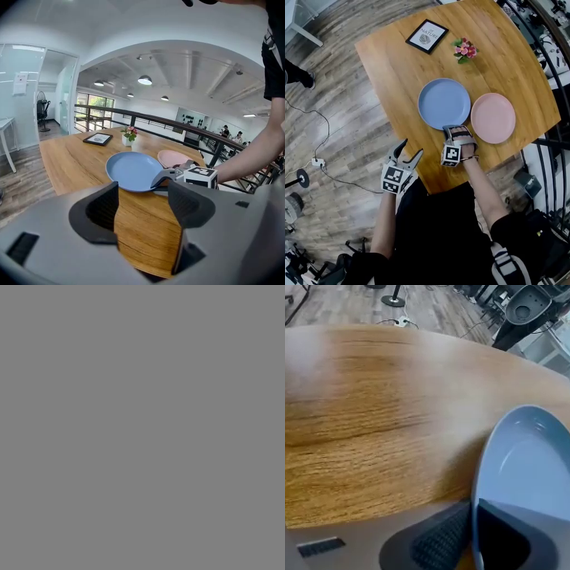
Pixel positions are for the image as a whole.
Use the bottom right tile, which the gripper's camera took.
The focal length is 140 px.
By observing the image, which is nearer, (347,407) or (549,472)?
(347,407)

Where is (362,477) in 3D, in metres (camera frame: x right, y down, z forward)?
(-0.046, 0.033, 0.098)

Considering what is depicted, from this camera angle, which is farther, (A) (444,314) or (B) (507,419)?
(A) (444,314)

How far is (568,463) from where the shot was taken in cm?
14.7

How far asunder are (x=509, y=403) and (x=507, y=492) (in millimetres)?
123

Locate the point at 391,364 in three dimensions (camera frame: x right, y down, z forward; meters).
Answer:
(-0.038, -0.062, 0.145)

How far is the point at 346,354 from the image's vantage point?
0.442 ft

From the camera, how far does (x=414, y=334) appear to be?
177 millimetres

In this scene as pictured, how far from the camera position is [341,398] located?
11.7 cm

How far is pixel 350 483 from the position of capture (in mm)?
95

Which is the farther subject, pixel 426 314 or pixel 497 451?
pixel 426 314

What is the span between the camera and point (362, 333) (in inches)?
5.97

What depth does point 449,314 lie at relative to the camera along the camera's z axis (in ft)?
5.83

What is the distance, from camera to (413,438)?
0.12 metres

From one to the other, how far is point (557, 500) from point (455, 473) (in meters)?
0.15

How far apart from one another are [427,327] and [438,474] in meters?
1.78

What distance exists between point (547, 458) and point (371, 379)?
0.23 m

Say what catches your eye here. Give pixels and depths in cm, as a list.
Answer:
- blue plate (539,467): 13.6 cm
